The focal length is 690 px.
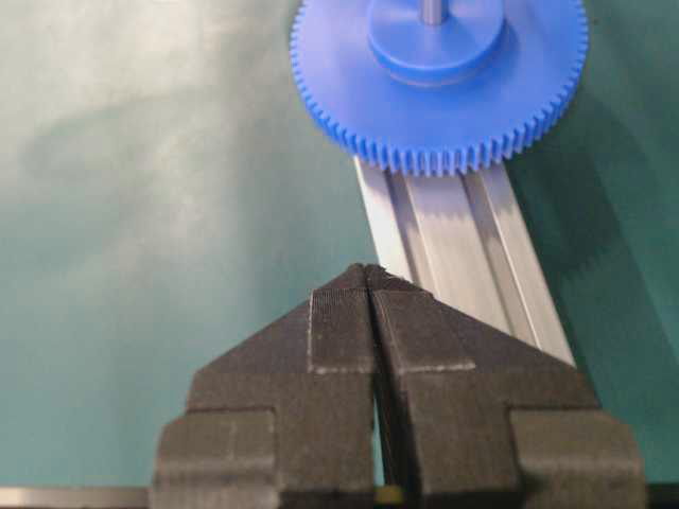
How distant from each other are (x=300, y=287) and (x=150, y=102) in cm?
13.3

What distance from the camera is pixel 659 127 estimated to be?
0.304m

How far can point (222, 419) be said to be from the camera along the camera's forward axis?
0.086m

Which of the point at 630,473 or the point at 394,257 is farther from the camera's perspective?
the point at 394,257

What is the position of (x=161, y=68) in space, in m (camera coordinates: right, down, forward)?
(-0.090, -0.102, 0.358)

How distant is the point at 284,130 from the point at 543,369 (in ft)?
0.838

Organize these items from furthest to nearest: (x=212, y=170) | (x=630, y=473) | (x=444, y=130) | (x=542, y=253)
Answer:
1. (x=212, y=170)
2. (x=542, y=253)
3. (x=444, y=130)
4. (x=630, y=473)

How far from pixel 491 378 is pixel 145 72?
0.314 meters

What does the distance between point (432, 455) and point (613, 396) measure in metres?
0.204

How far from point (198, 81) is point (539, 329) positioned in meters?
0.210

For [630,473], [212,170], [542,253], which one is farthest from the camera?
[212,170]

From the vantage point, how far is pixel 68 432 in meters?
0.285

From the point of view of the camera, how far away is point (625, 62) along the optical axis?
0.320 metres

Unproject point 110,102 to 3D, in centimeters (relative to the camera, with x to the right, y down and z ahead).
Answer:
(-11.5, -8.3, 35.4)

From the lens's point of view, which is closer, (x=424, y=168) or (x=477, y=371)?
(x=477, y=371)

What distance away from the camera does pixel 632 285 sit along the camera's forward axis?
0.277 m

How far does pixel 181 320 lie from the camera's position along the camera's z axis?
0.979 feet

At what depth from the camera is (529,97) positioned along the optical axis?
0.261 meters

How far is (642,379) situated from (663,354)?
0.013 metres

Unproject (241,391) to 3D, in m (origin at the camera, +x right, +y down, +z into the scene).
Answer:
(-0.012, 0.017, 0.091)

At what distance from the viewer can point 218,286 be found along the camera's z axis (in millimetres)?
302

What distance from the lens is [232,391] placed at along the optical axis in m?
0.091

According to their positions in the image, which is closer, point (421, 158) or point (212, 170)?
point (421, 158)
